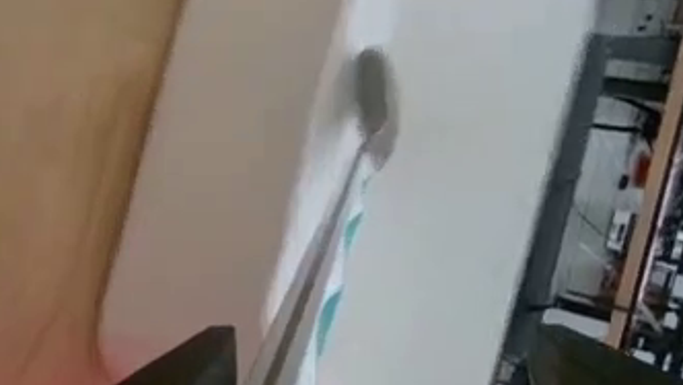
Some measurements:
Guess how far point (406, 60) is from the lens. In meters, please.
0.281m.
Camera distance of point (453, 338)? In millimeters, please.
252mm.
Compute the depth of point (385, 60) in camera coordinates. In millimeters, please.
257mm.
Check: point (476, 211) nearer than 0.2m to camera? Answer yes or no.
No.
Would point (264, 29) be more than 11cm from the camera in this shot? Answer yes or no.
Yes.
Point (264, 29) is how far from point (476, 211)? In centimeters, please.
13.2cm.
